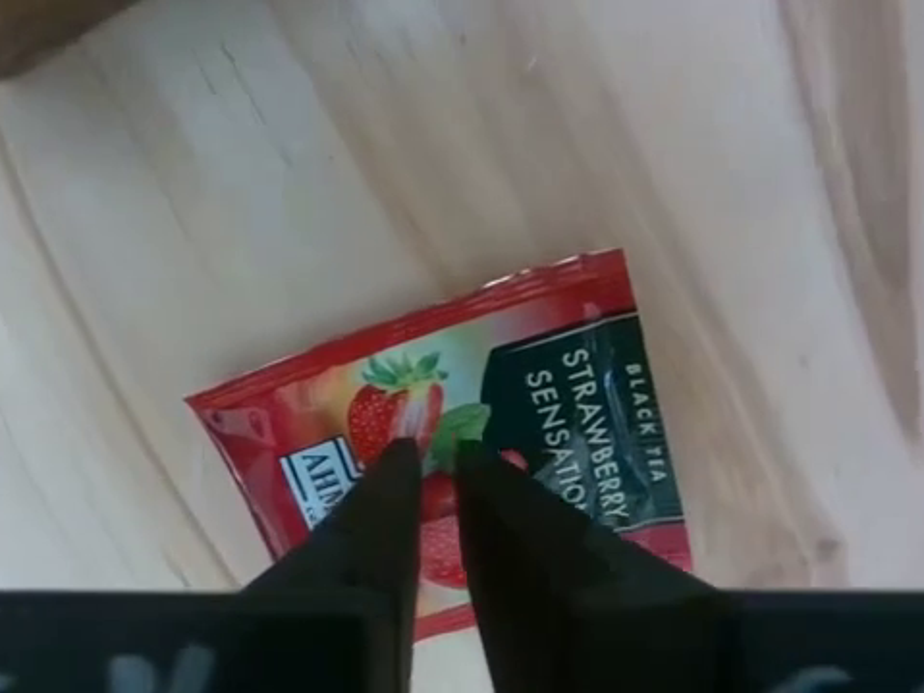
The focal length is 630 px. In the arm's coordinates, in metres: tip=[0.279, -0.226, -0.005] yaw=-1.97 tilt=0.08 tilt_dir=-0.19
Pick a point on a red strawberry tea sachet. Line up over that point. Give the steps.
Red strawberry tea sachet: at (531, 417)
Spot straight below the gripper: (436, 450)
Offset right in the image ≈ 0.015 m
Offset up in the image ≈ 0.008 m
Image right, in the arm's axes = (cos(yaw), sin(yaw)) = (cos(-1.97), sin(-1.97)) = (-0.389, -0.921)
Image up, in the arm's axes = (-sin(yaw), cos(yaw)) = (0.921, -0.389)
Move = offset right * image right + offset up * image up = 0.015 * (-0.389, -0.921) + 0.008 * (0.921, -0.389) = (0.002, -0.017) m
Target = tip + move = (0.279, -0.226) + (0.002, -0.017) = (0.281, -0.243) m
Length of the move = sqrt(0.002^2 + (-0.017)^2) = 0.017 m
Lined up to begin with (within 0.02 m)? 0.017 < 0.02, so yes
